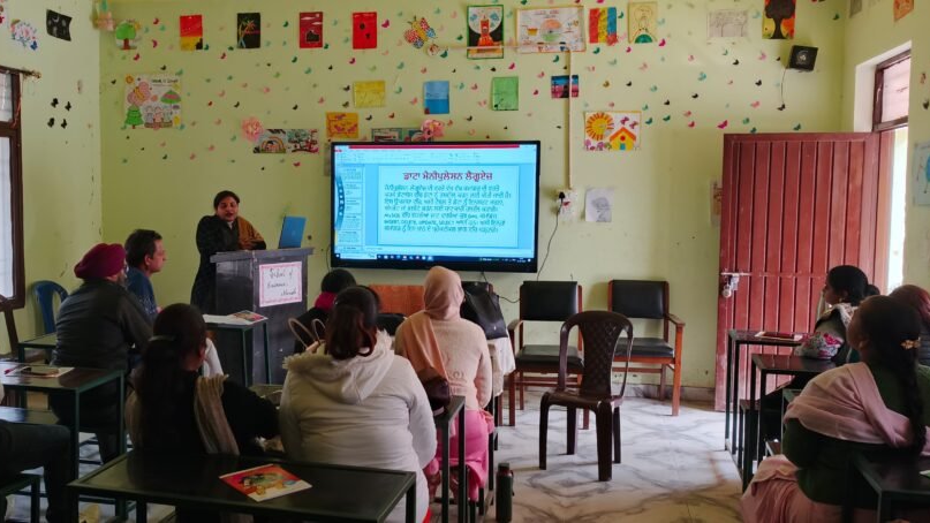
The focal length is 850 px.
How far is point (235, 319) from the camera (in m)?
4.391
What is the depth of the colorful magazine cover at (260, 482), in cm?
204.9
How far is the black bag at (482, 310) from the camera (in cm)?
466.2
